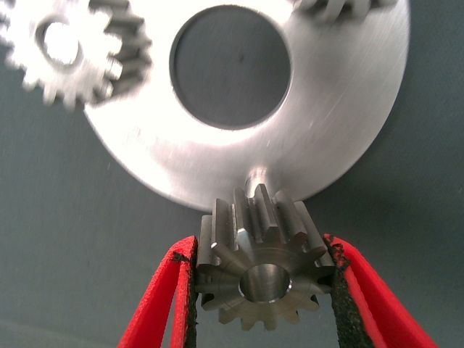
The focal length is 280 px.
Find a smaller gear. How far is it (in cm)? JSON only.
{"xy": [264, 261], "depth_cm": 8.0}
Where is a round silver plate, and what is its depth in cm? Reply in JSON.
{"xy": [349, 63], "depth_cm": 11.5}
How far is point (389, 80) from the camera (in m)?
0.118
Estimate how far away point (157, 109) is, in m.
0.129
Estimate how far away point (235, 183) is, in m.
0.143
